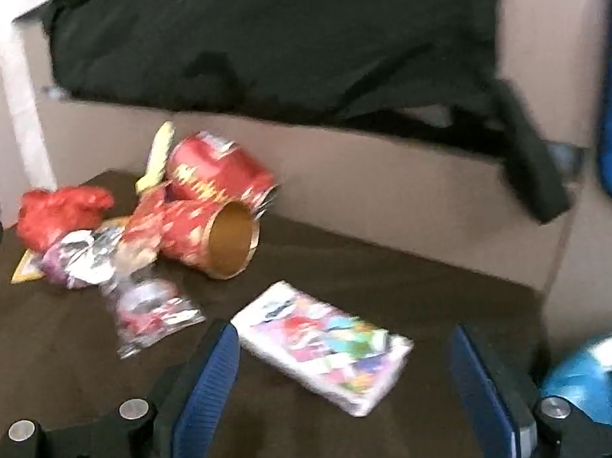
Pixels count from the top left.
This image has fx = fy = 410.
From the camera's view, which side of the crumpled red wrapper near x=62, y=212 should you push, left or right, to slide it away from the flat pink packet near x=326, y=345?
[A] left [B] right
B
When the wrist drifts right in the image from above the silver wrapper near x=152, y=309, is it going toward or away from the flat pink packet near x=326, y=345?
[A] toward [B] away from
A
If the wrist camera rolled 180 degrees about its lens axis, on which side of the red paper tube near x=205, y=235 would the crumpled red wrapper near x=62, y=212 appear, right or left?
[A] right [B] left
A
